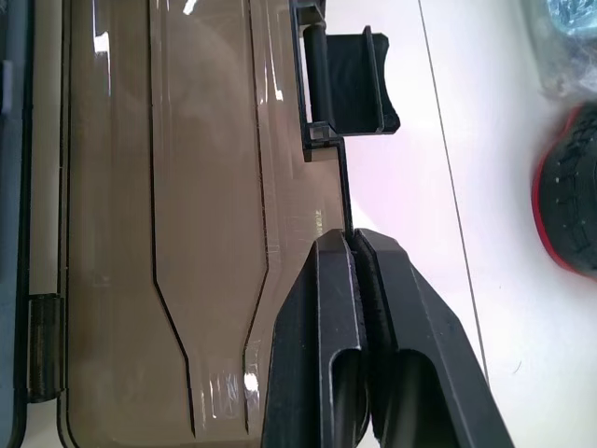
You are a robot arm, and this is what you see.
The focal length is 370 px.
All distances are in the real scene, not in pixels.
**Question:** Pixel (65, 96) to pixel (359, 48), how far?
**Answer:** Straight line: 11.6 cm.

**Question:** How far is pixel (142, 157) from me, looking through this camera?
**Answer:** 14.4 cm or so.

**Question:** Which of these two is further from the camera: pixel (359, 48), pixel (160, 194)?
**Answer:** Pixel (160, 194) is the farther one.

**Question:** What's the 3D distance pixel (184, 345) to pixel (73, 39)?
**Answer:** About 13.0 cm, straight-line.

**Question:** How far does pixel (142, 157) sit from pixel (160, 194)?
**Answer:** 1.7 cm

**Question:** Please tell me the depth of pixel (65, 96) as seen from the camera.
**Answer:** Approximately 14.5 cm.

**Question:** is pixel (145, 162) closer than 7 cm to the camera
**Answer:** no

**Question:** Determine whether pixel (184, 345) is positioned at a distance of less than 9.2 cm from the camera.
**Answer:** no

